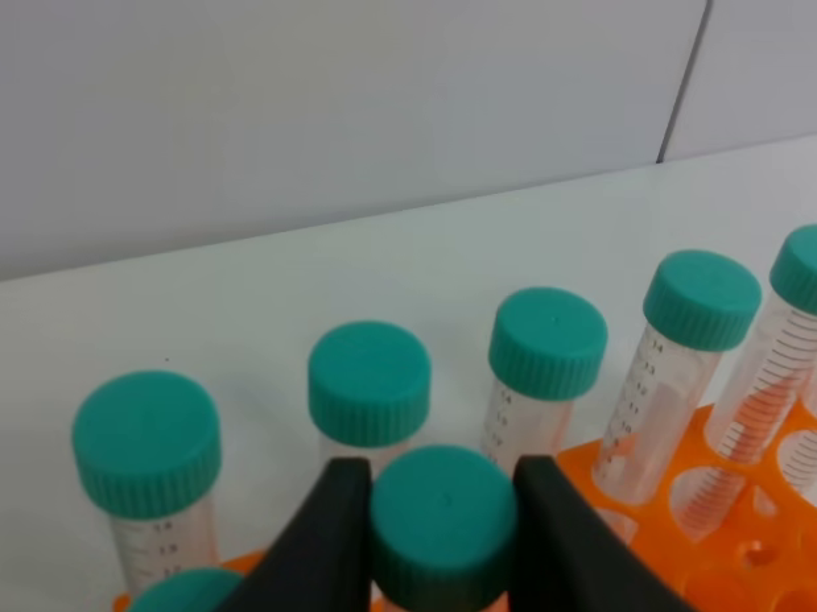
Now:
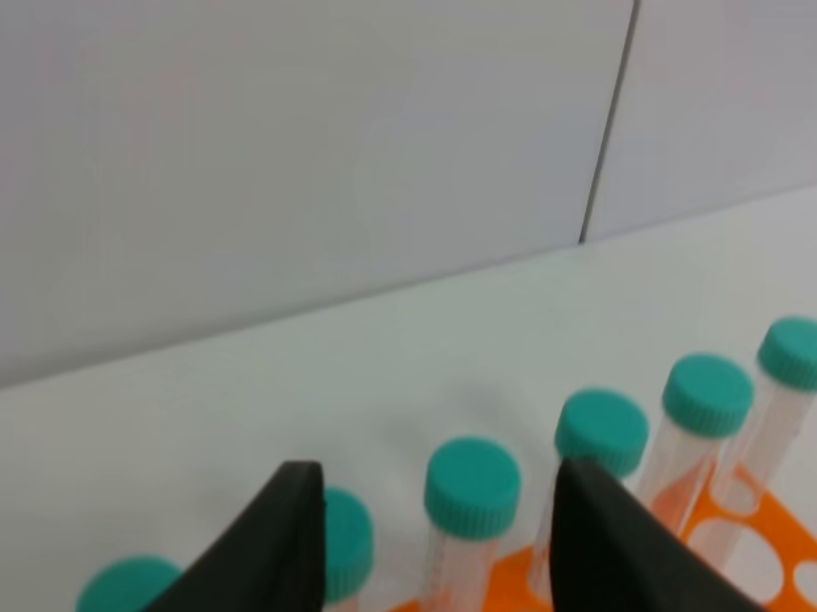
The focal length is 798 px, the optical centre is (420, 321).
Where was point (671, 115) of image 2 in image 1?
[771, 23]
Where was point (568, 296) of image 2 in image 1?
[641, 215]
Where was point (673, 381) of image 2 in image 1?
[788, 253]
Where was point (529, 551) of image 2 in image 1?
[597, 446]
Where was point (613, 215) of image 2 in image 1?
[696, 135]
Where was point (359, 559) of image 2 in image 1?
[416, 396]
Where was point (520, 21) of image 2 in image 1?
out of view
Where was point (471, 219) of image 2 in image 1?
[544, 124]
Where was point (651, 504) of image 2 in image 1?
[740, 403]
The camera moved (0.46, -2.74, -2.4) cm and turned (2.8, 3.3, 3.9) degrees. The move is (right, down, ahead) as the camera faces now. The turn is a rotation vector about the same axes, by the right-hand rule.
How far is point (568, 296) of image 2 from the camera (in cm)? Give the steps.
Match in image 1: (641, 215)
Lens distortion: small
With the camera's turn undone = (641, 215) rotated by (-2.8, -3.3, -3.9) degrees = (585, 243)
Parallax in y = 243 - 296 = -53 px
Pixels from centre = 243 - 321 = -78 px
Depth = (focal length · move down - pixels from centre · move ahead) / parallax = (798 · (-2.74) - (-78) · (-2.4)) / (-53) = (-2186.52 - 187.2) / (-53) = -2373.72 / (-53) = 44.8 cm
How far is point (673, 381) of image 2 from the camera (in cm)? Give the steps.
Match in image 1: (788, 253)
Lens distortion: small
With the camera's turn undone = (788, 253) rotated by (-2.8, -3.3, -3.9) degrees = (728, 271)
Parallax in y = 271 - 381 = -110 px
Pixels from centre = 271 - 321 = -50 px
Depth = (focal length · move down - pixels from centre · move ahead) / parallax = (798 · (-2.74) - (-50) · (-2.4)) / (-110) = (-2186.52 - 120) / (-110) = -2306.52 / (-110) = 21.0 cm
